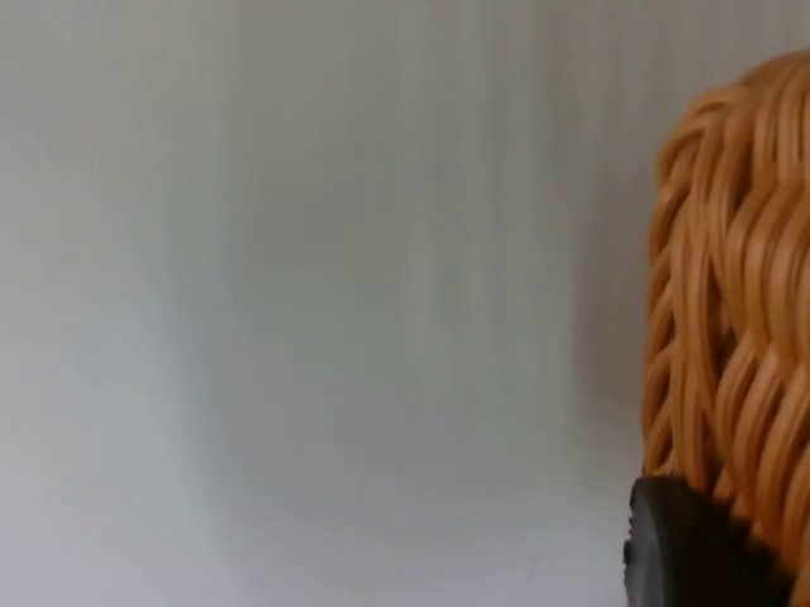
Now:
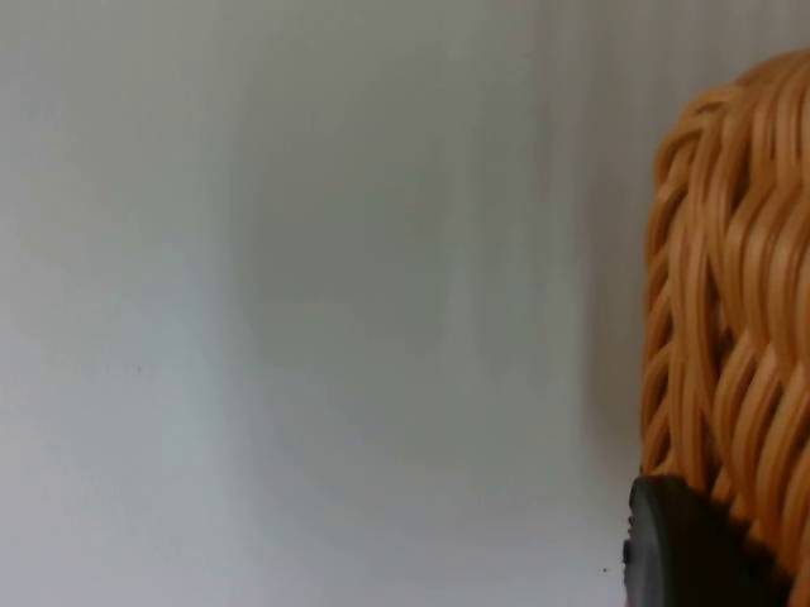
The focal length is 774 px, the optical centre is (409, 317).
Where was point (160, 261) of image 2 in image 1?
[37, 328]
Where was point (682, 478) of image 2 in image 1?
on the gripper
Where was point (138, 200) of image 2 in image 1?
[7, 272]
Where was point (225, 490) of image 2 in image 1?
[136, 539]
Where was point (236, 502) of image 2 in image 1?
[148, 550]
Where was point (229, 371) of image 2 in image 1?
[124, 426]
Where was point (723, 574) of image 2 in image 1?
on the gripper
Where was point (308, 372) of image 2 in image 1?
[207, 419]
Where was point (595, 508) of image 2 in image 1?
[523, 520]
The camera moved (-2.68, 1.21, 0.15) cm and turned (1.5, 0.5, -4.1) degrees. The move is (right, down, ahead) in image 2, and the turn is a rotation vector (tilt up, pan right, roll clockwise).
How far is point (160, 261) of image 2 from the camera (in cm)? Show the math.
Match in image 1: (37, 328)
Lens distortion: small
Corrected for the turn = (37, 328) rotated by (-1.5, -0.5, 4.1) degrees = (28, 321)
Disparity in x = 28 - 160 = -132 px
Pixels from centre = 28 - 409 = -381 px
Depth = (focal length * move right - pixels from centre * move ahead) / disparity = (774 * (-2.68) - (-381) * 0.15) / (-132) = (-2074.32 - (-57.15)) / (-132) = -2017.17 / (-132) = 15.3 cm
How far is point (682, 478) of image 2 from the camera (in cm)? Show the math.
Match in image 1: it moves with the camera, so can't triangulate
Depth ~ 13.4 cm
